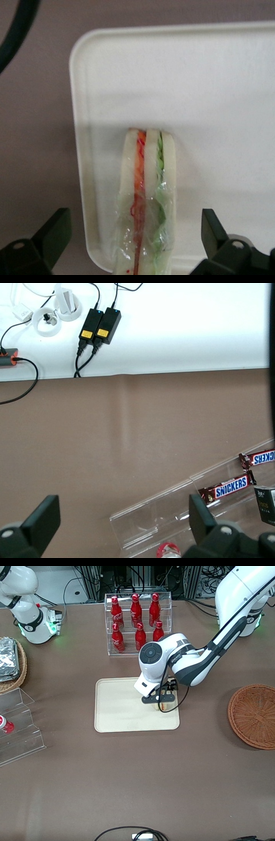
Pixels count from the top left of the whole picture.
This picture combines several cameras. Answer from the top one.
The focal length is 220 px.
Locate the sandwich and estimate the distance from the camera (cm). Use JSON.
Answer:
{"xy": [147, 188], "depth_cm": 19.1}

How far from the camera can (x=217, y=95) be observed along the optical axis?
20.7cm

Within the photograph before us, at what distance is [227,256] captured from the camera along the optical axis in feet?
0.305

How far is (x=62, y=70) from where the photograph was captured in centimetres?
23.7

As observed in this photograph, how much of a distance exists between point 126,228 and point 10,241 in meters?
0.202

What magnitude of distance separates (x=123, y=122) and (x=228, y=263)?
0.546ft

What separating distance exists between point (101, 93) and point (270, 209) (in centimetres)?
21.2

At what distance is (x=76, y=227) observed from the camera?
27.6 cm

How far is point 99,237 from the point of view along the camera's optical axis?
0.266 m

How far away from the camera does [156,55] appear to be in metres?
0.211

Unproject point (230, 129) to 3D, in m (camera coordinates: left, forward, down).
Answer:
(-0.091, 0.211, -0.008)

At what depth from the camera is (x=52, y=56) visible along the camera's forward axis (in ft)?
0.775

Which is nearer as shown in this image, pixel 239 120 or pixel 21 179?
pixel 239 120

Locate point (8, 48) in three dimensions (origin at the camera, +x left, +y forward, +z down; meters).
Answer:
(0.131, 0.239, -0.091)

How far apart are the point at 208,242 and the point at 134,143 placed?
111 mm

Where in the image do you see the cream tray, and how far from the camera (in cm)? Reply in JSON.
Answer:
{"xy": [245, 103], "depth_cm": 20.3}

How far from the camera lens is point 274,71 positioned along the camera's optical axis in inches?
7.57
